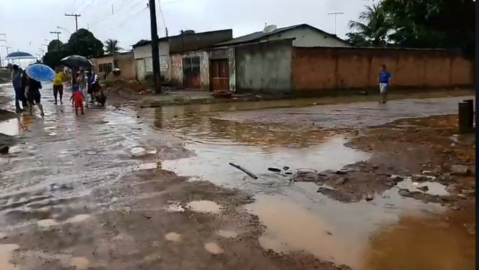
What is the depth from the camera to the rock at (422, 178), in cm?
687.9
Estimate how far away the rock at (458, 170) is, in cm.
712.1
